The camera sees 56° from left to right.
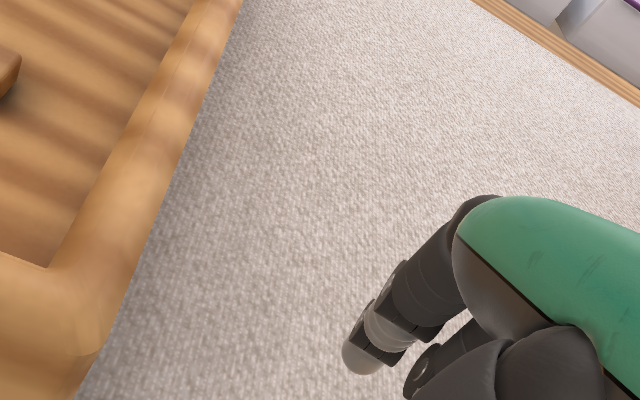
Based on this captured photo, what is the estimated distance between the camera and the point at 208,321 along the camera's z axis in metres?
0.33

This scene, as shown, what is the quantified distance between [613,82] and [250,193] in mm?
1539

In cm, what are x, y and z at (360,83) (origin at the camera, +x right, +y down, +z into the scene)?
(4.2, -12.1, 62.3)

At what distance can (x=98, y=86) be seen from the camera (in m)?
0.39

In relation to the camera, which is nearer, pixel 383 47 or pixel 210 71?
pixel 210 71

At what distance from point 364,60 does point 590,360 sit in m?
0.60

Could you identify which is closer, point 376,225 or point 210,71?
point 210,71

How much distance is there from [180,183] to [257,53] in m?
0.21

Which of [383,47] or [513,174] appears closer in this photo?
[513,174]

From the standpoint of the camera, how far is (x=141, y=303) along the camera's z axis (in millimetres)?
319

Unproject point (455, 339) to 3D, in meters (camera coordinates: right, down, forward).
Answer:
(0.043, 0.044, 0.191)

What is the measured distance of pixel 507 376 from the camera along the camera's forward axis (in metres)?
0.09

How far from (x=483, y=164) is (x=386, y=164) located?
6.15 inches

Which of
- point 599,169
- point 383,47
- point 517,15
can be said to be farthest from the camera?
point 517,15

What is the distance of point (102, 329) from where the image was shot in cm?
16.0

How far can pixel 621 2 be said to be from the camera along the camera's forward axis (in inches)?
46.17

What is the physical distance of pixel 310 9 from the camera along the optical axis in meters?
0.68

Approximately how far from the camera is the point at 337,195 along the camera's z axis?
47.3 cm

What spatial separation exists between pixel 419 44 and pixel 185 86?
0.60 metres

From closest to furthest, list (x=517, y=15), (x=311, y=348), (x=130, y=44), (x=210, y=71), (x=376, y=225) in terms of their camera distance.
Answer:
1. (x=210, y=71)
2. (x=311, y=348)
3. (x=130, y=44)
4. (x=376, y=225)
5. (x=517, y=15)

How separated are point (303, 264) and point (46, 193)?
0.17m

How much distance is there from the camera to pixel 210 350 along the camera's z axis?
32.2cm

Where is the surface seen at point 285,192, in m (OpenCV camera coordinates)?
(-0.025, -0.006, 0.442)
